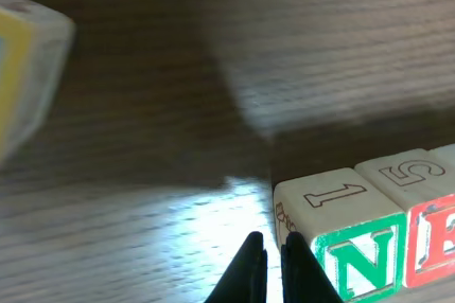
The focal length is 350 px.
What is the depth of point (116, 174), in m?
0.097
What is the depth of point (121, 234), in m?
0.103
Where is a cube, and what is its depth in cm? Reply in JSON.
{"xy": [330, 207], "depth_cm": 9.7}
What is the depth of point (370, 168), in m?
0.115
